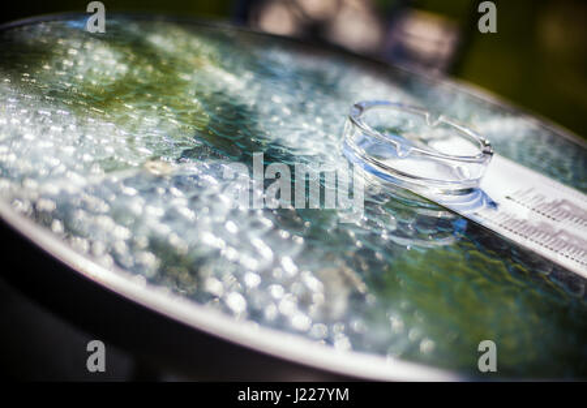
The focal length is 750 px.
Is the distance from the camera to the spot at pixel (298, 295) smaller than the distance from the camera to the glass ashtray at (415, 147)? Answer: Yep
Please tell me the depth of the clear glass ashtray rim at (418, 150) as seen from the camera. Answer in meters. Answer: About 0.51 meters.
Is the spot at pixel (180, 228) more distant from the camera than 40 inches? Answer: Nope
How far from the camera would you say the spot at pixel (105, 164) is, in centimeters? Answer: Close to 46 centimeters.
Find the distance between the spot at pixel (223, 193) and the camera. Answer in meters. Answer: Looks like 0.46 meters.
